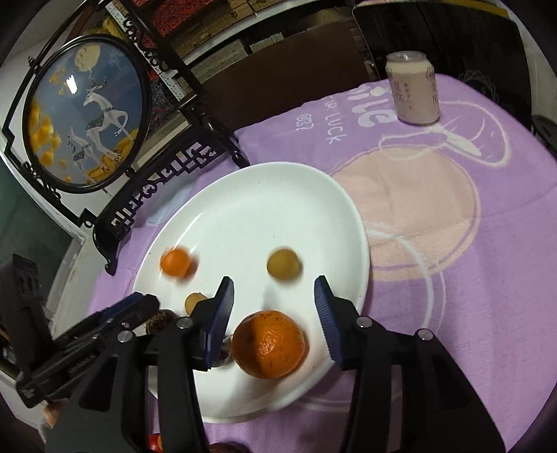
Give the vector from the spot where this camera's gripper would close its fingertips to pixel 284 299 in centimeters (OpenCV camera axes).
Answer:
(0.6, 2.0, 3.0)

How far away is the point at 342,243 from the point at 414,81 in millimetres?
209

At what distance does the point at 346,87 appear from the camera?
0.75 metres

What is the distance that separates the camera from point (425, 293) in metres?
0.11

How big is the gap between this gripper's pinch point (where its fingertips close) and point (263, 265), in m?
0.06

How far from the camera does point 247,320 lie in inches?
4.81

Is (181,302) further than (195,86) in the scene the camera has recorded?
No

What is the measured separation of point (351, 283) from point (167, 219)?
0.35 metres

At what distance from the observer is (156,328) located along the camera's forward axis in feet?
0.53

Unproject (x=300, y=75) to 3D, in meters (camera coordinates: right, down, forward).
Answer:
(0.107, -0.651, 0.751)

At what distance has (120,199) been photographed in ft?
1.17

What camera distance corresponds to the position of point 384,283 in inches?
5.26

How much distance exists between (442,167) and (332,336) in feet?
0.63

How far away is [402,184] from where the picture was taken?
17.1 cm

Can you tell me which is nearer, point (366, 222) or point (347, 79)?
point (366, 222)

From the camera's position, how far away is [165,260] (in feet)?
0.67

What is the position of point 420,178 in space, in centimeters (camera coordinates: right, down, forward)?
(13.6, -4.5, 16.4)

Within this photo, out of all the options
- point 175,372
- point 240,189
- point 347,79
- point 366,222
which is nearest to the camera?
point 175,372

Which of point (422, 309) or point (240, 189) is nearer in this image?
point (422, 309)

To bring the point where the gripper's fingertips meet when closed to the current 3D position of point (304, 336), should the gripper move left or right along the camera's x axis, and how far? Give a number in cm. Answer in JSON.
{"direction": "right", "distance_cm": 1.9}

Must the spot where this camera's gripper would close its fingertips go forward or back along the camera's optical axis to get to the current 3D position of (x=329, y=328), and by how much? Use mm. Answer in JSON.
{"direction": "back", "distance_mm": 42}

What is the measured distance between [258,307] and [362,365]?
0.393 ft

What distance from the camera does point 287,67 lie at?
2.398 feet

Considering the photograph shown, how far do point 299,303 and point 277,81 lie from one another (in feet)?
3.11

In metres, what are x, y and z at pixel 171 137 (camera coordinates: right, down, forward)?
(-0.582, -0.499, 1.017)

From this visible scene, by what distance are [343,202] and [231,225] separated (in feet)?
0.45

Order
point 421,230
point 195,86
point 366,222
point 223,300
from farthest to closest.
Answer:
1. point 195,86
2. point 366,222
3. point 421,230
4. point 223,300
